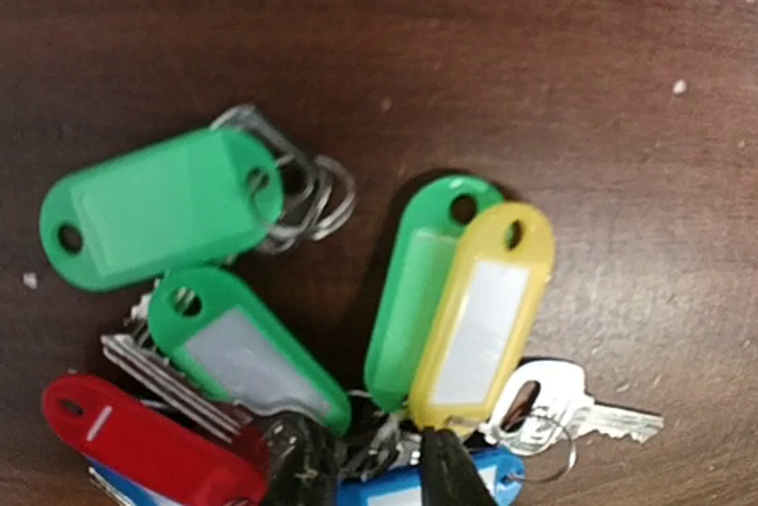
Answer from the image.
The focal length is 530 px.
If a spotlight sweeping sideways lit the red-tagged key at (103, 422) first and then the green tag at (444, 207), which way was it moving, right or left?
right
In top-left-origin pixel coordinates, is the y of the red-tagged key at (103, 422) minus the y of the green tag at (444, 207) negative or positive?
positive
If a spotlight sweeping sideways lit the red-tagged key at (103, 422) first and then the green tag at (444, 207), which way was it moving, right or left?
right
